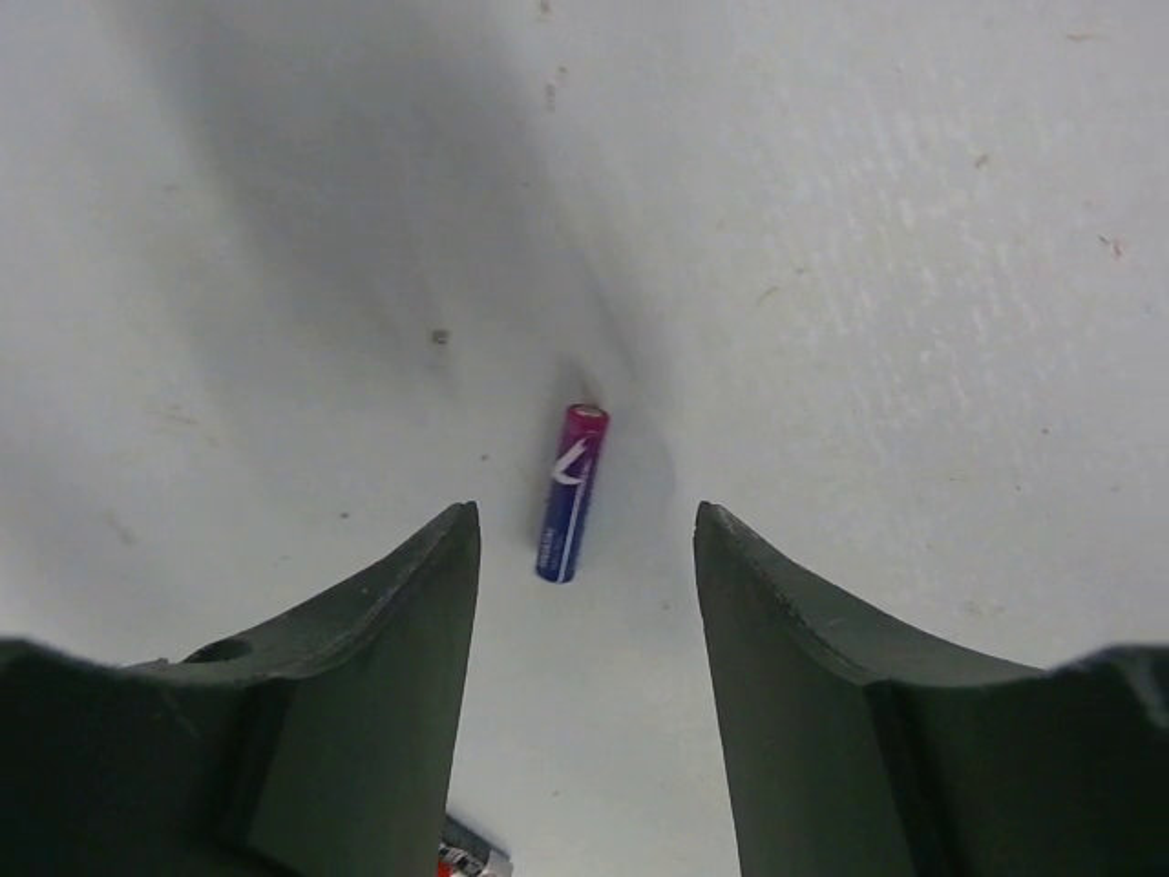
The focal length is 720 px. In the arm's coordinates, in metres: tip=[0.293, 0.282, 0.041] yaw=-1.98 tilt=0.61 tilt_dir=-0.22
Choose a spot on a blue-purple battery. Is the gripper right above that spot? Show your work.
Blue-purple battery: at (574, 470)
Spot straight below the gripper: (598, 492)
Gap right in the picture ≈ -0.005 m
Gap up in the picture ≈ 0.006 m
Picture right, in the arm's axes = (cos(yaw), sin(yaw)) = (cos(-1.98), sin(-1.98)) = (-0.398, -0.917)
Picture up, in the arm's axes = (-sin(yaw), cos(yaw)) = (0.917, -0.398)
Move = gap right * picture right + gap up * picture up = -0.005 * (-0.398, -0.917) + 0.006 * (0.917, -0.398) = (0.007, 0.002) m
New position = tip + move = (0.293, 0.282) + (0.007, 0.002) = (0.300, 0.284) m
Distance to move = sqrt(0.007^2 + 0.002^2) = 0.007 m
Lined up (within 0.02 m)? 0.007 < 0.02, so yes
